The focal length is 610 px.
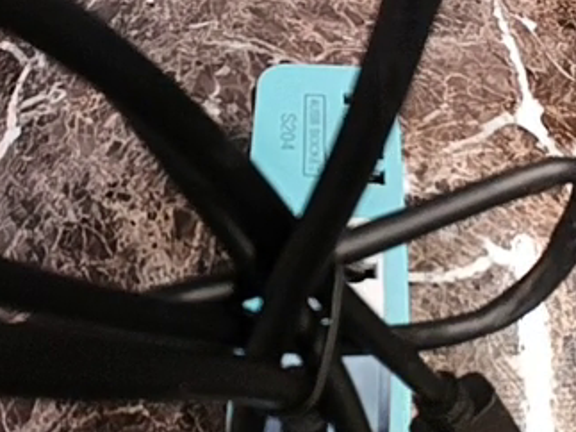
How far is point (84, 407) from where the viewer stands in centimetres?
18.5

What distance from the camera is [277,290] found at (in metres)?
0.069

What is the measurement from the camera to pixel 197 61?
0.253 m

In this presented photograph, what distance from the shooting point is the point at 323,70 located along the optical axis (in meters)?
0.210

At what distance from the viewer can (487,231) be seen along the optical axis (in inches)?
8.43

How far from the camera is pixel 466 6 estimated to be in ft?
0.889

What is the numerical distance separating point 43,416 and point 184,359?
15.0cm

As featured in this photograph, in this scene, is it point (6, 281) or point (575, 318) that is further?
point (575, 318)

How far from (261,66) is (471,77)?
9.0 centimetres

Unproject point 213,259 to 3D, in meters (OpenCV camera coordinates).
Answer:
(-0.026, 0.015, 0.209)

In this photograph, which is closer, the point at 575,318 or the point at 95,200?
the point at 575,318

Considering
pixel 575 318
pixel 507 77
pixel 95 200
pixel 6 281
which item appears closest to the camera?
pixel 6 281

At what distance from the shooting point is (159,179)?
22.5 cm

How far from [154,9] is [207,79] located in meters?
0.053

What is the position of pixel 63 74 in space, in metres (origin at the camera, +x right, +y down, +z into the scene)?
(-0.099, -0.061, 0.251)

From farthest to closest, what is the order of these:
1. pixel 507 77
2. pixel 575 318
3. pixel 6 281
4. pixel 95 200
pixel 507 77 > pixel 95 200 > pixel 575 318 > pixel 6 281

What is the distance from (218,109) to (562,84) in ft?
0.495

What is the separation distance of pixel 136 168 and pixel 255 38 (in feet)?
0.265

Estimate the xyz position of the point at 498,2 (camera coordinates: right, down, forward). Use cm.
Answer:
(10.3, -10.2, 27.3)

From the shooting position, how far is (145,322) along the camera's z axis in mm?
61

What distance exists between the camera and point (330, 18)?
266mm

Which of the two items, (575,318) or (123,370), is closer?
(123,370)

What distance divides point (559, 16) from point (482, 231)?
13.2 centimetres
